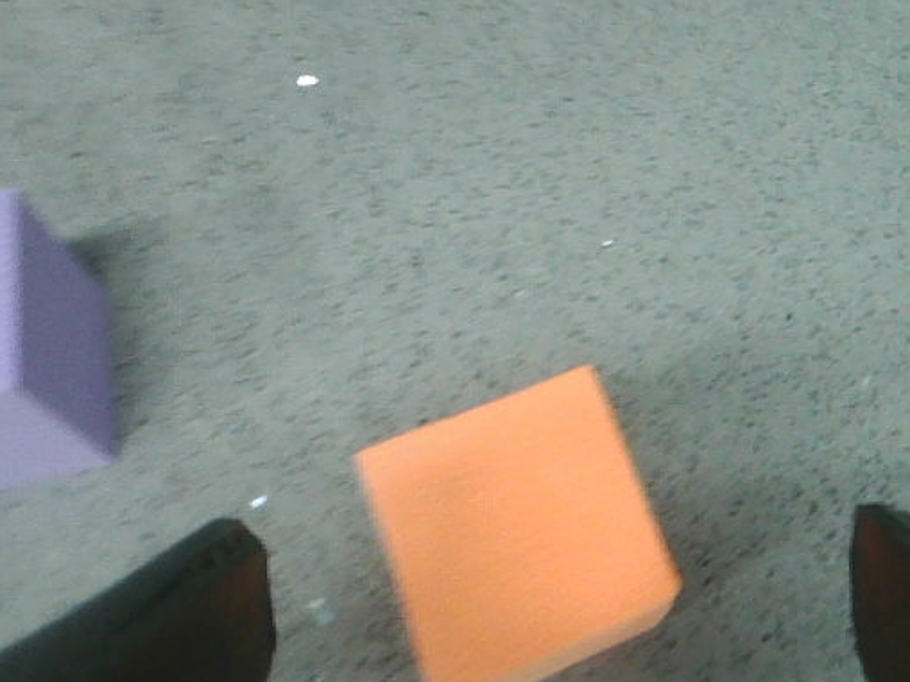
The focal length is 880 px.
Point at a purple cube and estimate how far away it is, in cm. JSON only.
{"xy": [45, 358], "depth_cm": 22.8}
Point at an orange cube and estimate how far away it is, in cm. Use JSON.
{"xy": [531, 562], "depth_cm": 19.4}
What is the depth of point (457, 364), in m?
0.280
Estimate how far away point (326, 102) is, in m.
0.320
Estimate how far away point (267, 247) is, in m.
0.295
